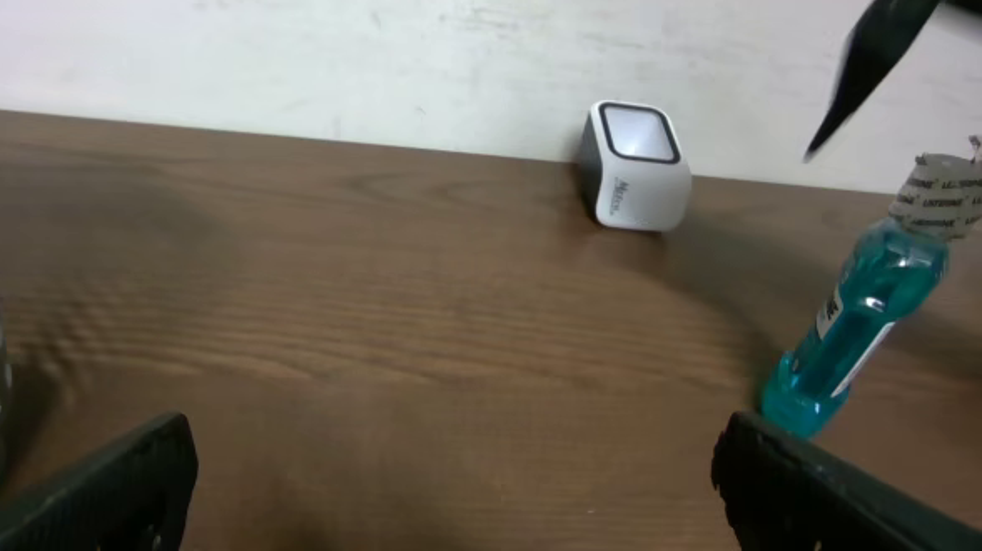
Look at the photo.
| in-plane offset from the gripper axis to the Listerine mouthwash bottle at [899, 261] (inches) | right: 8.6 and down: 1.9 |
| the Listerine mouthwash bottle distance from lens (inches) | 10.3 |
